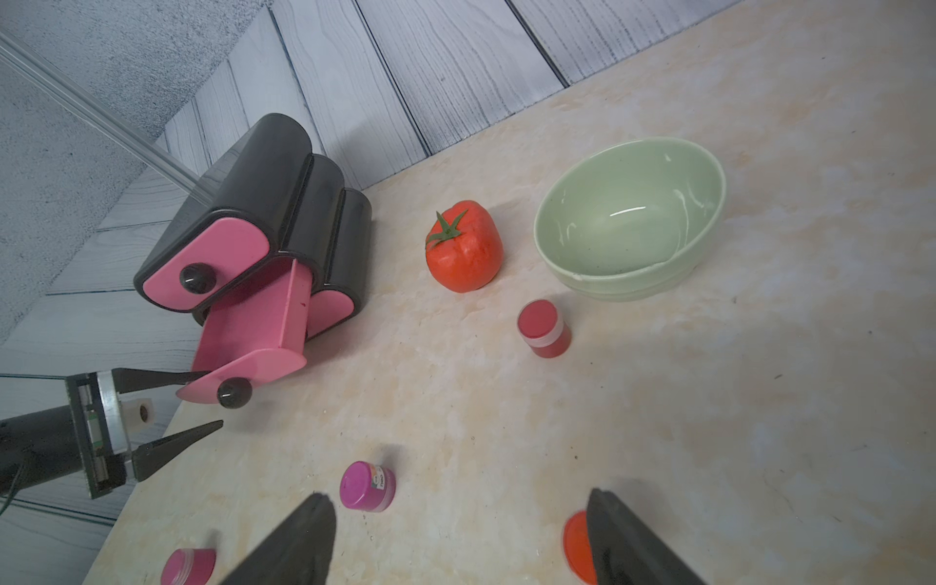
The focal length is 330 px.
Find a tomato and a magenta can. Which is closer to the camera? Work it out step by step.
Tomato: at (463, 240), depth ≈ 28.6 cm
Magenta can: at (368, 482), depth ≈ 25.2 cm
Comparison: 25.2 < 28.6
Answer: magenta can
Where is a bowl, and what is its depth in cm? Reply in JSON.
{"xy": [629, 216], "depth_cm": 25.5}
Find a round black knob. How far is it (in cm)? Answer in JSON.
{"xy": [196, 277], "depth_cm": 33.2}
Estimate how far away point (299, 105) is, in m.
0.538
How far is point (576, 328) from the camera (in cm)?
25.7
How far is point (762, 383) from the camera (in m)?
0.183
